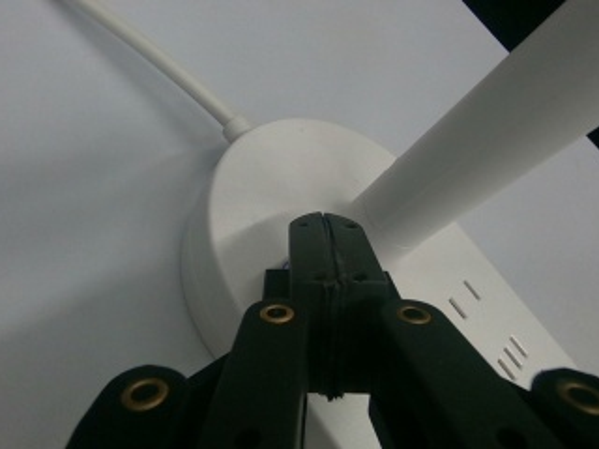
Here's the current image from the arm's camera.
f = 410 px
closest to cam between point <598, 251> and point <163, 167>?

point <163, 167>

How far does point <483, 330> lie from the point of view of this shot, in centimeters? No need to be exact.

14

Point <384, 423> and point <573, 249>: which of them is farther from the lens?

point <573, 249>

